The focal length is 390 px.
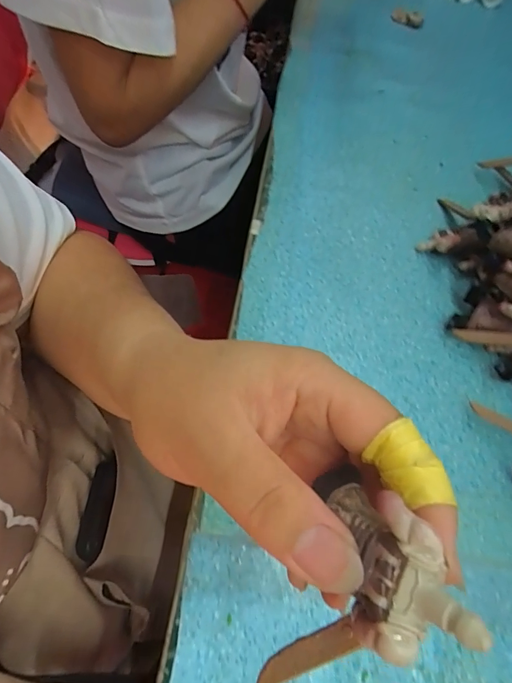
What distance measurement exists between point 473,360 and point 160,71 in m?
0.317

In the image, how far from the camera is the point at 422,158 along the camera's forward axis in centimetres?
37.3

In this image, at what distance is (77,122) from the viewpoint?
1.374 ft

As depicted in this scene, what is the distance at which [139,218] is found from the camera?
0.523m

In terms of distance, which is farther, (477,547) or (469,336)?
(469,336)

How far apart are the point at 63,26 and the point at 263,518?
0.349 meters

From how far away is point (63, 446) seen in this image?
289 millimetres

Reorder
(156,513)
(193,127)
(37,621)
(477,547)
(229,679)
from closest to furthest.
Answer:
1. (229,679)
2. (477,547)
3. (37,621)
4. (156,513)
5. (193,127)

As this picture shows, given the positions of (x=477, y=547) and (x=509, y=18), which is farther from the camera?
(x=509, y=18)

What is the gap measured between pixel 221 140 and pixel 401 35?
0.245 meters

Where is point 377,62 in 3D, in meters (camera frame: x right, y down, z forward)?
(0.137, -0.314, 0.442)

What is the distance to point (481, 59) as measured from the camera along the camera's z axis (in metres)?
0.441

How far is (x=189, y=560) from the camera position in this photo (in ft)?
0.687

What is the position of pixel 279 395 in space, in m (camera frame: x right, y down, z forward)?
(0.008, 0.018, 0.129)

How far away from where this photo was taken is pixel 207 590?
20.4 cm

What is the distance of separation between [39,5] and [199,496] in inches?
13.42

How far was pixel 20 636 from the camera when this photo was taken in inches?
9.74

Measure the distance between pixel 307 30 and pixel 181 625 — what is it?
59.7 cm

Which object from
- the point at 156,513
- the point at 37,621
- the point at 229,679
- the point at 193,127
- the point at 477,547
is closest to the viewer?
the point at 229,679

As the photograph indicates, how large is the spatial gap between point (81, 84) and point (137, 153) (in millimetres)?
118

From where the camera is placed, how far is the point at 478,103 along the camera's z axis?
1.347 feet

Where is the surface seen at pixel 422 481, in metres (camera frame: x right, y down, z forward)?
(0.046, 0.039, 0.107)

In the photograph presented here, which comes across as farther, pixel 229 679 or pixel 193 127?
pixel 193 127
